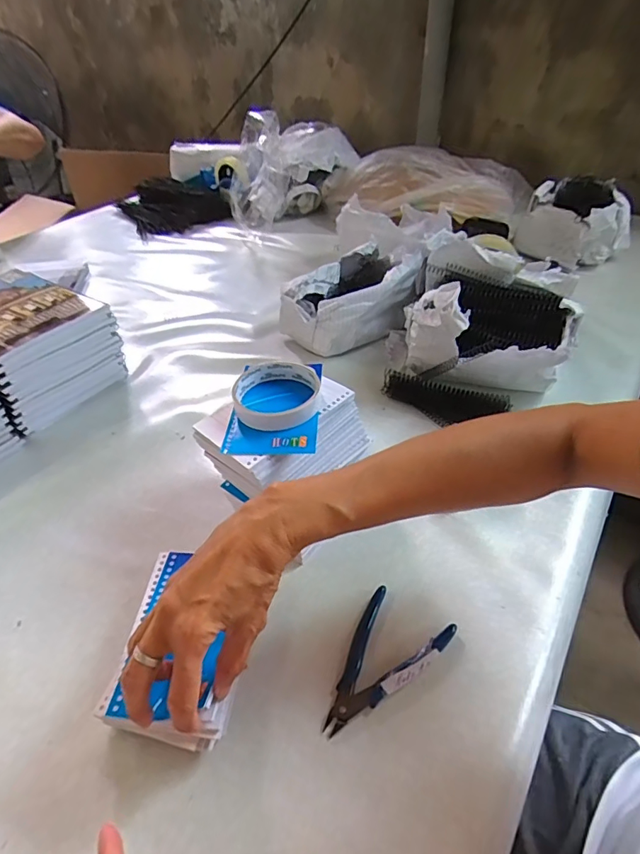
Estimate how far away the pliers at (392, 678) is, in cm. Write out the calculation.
Edges: (321, 732), (456, 626)
Physical span parallel to the image plane ≈ 13.3 cm
Apparent span = sqrt((456 - 321)^2 + (732 - 626)^2) = 172 px
Focal length ≈ 480 px
Distance = focal length * physical span / apparent span = 480 * 13.3 / 172 = 37.1 cm
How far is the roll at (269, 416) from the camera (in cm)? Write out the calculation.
Edges: (231, 396), (318, 396)
Physical span parallel to the image plane ≈ 8.0 cm
Apparent span = 318 - 231 = 87 px
Distance = focal length * physical span / apparent span = 480 * 8.0 / 87 = 44.1 cm
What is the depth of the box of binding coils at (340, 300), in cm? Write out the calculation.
Edges: (280, 329), (425, 258)
Physical span parallel to the image plane ≈ 24.0 cm
Apparent span = sqrt((425 - 280)^2 + (329 - 258)^2) = 161 px
Distance = focal length * physical span / apparent span = 480 * 24.0 / 161 = 71.6 cm
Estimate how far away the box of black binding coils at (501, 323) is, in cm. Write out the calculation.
Edges: (404, 309), (558, 372)
Physical span parallel to the image plane ≈ 22.1 cm
Apparent span = sqrt((558 - 404)^2 + (372 - 309)^2) = 166 px
Distance = focal length * physical span / apparent span = 480 * 22.1 / 166 = 63.9 cm
